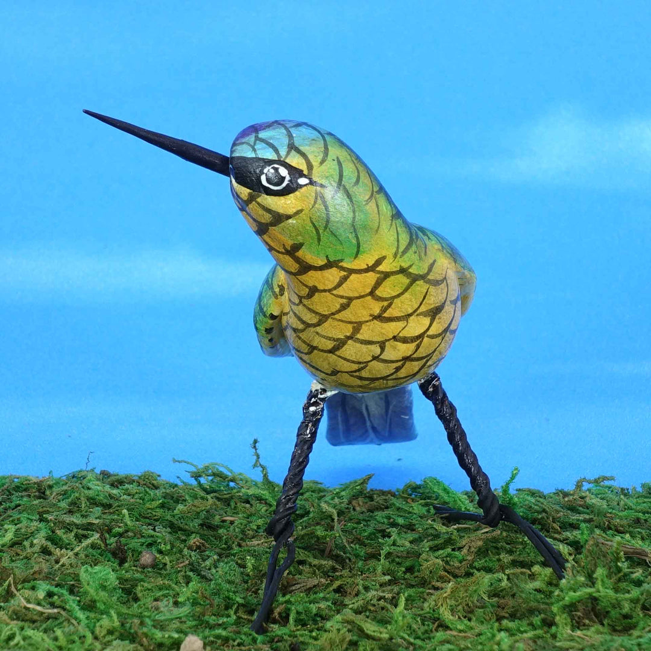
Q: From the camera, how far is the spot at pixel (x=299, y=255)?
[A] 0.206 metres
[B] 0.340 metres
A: A
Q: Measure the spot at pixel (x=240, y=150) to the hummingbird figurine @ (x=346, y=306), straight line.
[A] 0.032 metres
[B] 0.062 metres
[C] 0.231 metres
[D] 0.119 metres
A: A
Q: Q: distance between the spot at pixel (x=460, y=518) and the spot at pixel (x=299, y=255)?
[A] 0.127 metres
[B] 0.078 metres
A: B
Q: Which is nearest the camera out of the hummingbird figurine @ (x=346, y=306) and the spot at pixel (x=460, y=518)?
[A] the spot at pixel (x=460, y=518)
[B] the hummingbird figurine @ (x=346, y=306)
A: B
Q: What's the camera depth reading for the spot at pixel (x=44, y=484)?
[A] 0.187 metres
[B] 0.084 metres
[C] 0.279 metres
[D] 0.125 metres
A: C
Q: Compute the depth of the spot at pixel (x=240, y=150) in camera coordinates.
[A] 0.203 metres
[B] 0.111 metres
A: A
